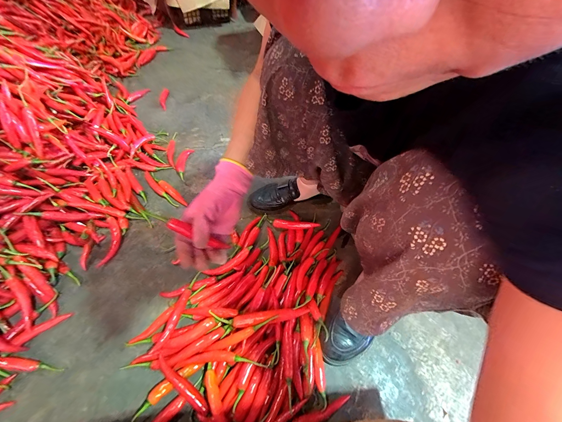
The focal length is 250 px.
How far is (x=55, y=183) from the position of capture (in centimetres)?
60.3

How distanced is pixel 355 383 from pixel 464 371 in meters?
0.236

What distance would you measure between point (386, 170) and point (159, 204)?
0.612 metres

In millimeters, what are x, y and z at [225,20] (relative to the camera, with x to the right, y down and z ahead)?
(-310, -1059, 1362)

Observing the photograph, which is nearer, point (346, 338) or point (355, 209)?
point (355, 209)

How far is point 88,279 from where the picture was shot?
0.546 m

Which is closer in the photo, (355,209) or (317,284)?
(355,209)

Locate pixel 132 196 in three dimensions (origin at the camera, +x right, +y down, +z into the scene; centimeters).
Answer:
(-39.7, -3.9, 65.6)

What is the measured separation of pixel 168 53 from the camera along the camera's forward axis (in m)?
1.155

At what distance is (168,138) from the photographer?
0.813m

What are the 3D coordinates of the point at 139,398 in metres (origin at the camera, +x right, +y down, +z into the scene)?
(-0.253, 0.336, 0.439)

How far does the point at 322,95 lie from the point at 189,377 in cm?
52.1

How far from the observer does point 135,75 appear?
1.014 meters

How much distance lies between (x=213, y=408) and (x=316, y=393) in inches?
7.31

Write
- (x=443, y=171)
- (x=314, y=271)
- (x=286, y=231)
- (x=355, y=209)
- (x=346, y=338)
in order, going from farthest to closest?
1. (x=286, y=231)
2. (x=314, y=271)
3. (x=346, y=338)
4. (x=355, y=209)
5. (x=443, y=171)

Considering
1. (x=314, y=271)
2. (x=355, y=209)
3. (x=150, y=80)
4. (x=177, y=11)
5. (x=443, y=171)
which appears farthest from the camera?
(x=177, y=11)

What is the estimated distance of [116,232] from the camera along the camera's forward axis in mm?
594

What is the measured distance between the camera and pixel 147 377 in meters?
0.454

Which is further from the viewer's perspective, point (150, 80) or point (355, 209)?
point (150, 80)

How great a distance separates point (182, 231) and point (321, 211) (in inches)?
16.79

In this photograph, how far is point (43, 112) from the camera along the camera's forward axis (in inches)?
23.18

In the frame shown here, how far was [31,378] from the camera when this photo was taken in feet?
1.468

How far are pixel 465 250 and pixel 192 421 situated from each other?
0.504 meters
